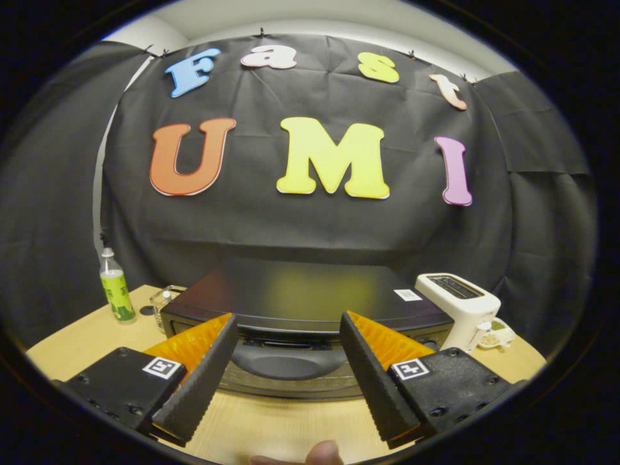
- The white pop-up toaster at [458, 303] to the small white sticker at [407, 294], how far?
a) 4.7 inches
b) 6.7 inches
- a) 4.7 inches
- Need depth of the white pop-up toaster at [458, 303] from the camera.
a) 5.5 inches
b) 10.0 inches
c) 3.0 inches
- b) 10.0 inches
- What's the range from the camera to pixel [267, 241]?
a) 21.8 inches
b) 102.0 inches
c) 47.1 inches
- a) 21.8 inches
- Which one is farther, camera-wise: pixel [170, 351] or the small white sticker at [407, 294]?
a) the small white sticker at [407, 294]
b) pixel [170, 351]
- a) the small white sticker at [407, 294]
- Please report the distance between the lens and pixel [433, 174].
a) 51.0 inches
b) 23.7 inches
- b) 23.7 inches
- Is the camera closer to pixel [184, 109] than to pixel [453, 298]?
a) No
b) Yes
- a) No
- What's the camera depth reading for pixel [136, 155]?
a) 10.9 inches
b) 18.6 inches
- b) 18.6 inches
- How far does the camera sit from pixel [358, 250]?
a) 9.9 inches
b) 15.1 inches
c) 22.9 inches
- c) 22.9 inches
